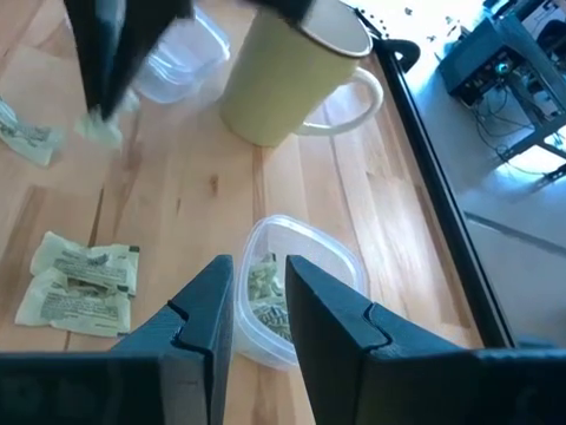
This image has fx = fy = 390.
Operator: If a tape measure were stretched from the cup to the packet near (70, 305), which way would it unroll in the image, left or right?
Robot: Left.
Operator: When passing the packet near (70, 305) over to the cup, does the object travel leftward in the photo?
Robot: No.
